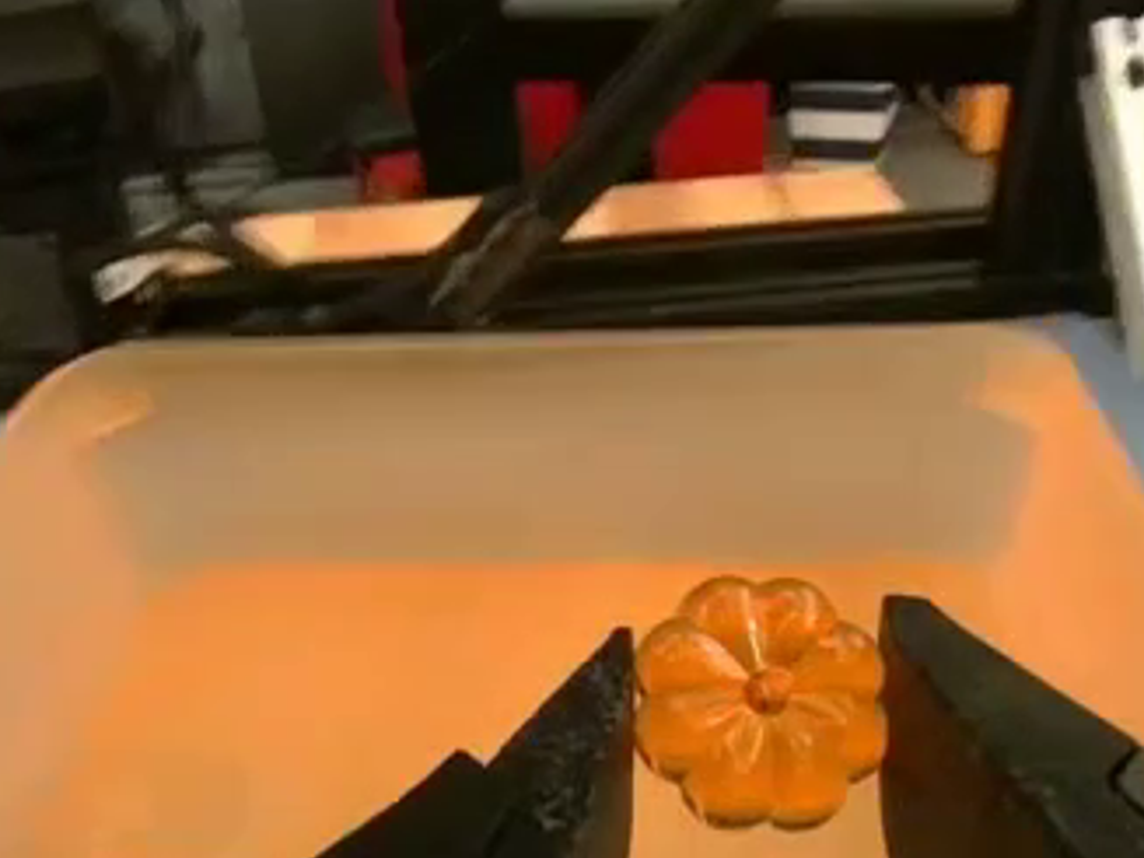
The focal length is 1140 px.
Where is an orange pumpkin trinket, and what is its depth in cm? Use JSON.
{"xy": [760, 726], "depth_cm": 8.9}
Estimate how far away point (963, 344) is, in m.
0.29
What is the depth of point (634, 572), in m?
0.32
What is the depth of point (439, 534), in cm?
31.5
